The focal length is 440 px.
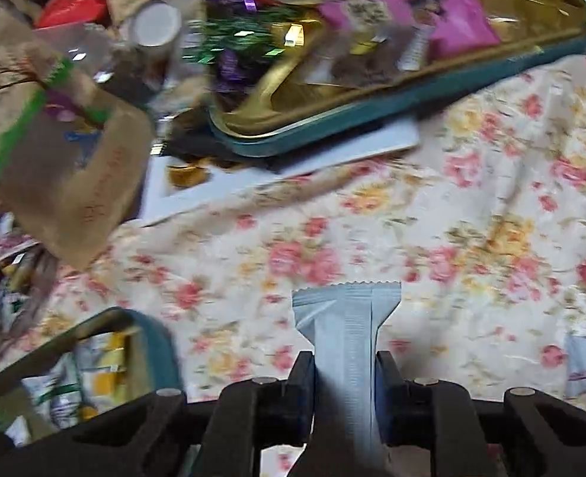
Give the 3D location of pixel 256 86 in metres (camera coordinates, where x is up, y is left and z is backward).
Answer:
(0.097, 0.025, -0.273)

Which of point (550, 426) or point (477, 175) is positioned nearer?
point (550, 426)

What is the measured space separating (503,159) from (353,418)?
0.192 metres

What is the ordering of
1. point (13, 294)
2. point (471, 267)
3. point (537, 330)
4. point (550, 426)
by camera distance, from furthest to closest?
point (13, 294) > point (471, 267) > point (537, 330) > point (550, 426)

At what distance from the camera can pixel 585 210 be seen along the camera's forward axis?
0.215 m

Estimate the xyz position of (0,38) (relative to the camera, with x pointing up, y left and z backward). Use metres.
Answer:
(0.176, 0.265, -0.300)

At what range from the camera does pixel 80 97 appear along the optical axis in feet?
1.130

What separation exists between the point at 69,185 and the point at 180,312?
0.476 feet

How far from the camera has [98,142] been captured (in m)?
0.343

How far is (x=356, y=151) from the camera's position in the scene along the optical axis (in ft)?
0.923

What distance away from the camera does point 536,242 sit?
0.732ft

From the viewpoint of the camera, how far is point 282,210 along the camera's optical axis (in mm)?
303

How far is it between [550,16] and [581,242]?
16.5 centimetres

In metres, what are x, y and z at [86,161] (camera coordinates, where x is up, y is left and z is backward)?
(0.064, 0.173, -0.337)

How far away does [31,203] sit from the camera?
12.78 inches

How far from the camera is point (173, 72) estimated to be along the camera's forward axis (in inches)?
14.40

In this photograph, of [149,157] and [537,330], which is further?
[149,157]

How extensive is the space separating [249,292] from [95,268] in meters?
0.139

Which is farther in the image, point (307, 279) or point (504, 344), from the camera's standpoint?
point (307, 279)

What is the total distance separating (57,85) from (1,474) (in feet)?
1.201

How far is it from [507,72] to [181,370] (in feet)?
0.968

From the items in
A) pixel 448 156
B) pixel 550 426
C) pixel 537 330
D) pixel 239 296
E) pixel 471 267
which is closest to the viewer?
pixel 550 426

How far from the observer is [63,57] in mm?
336
